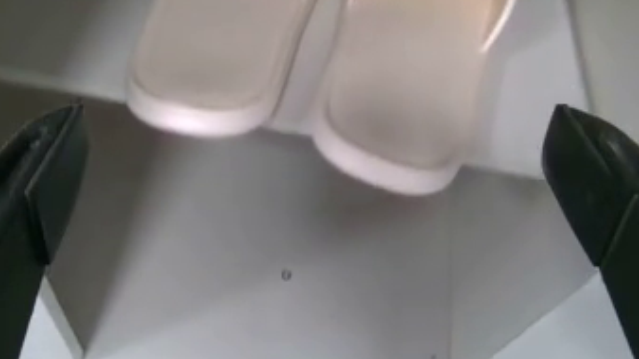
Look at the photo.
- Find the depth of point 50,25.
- The depth is 29.5 centimetres.
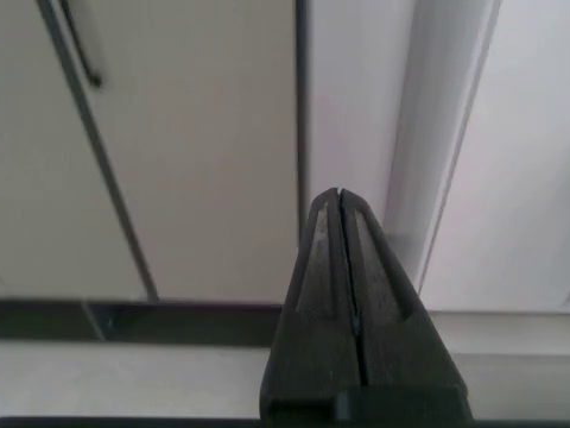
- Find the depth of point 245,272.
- The depth is 62.2 centimetres.
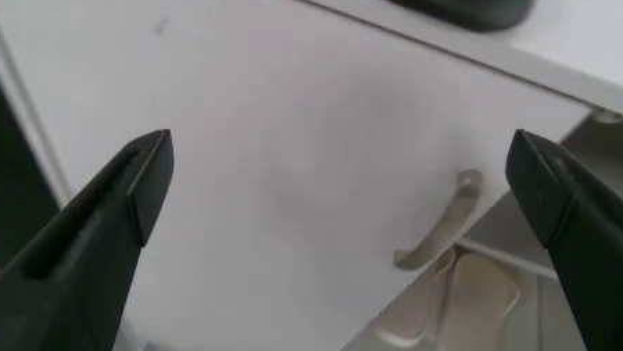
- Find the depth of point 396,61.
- The depth is 20.3 centimetres.
